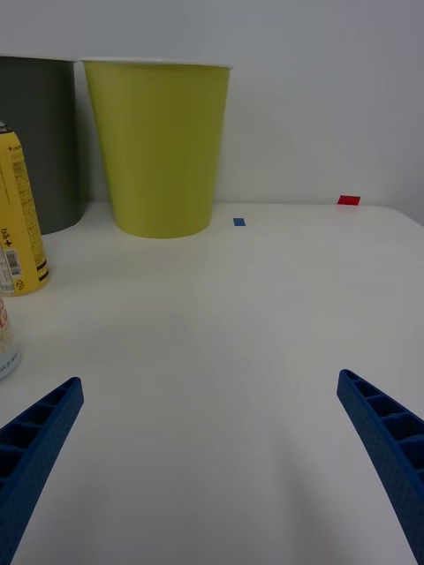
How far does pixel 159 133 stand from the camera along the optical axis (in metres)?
0.437

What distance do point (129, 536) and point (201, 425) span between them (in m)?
0.080

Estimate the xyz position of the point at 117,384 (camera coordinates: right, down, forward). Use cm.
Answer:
(-7.4, 8.1, 27.7)

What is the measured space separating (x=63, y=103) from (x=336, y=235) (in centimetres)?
45.0

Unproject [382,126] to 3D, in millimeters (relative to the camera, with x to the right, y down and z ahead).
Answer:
(313, -287, 628)

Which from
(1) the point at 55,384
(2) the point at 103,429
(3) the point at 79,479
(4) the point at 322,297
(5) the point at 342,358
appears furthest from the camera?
(4) the point at 322,297

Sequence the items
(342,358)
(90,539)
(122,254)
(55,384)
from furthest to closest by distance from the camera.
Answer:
(122,254) → (342,358) → (55,384) → (90,539)

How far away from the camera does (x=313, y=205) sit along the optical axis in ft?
2.281

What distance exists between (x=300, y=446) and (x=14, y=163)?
343 millimetres

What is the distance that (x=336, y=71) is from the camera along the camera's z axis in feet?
1.875

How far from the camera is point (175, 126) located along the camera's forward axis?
1.431ft

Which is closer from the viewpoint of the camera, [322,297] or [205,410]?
[205,410]

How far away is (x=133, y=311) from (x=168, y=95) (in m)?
0.260

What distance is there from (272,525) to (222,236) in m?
0.405

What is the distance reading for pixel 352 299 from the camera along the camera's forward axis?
0.400 meters

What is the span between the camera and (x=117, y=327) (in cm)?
33.8

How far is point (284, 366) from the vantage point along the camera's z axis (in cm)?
30.3

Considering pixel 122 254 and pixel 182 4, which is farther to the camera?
pixel 182 4

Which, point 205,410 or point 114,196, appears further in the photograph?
point 114,196

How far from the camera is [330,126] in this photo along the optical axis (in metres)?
0.621

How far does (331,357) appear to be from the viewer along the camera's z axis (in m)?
0.316

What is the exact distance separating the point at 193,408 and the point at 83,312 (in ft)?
0.537

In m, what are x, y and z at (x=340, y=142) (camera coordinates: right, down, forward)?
(0.241, -0.261, 0.638)
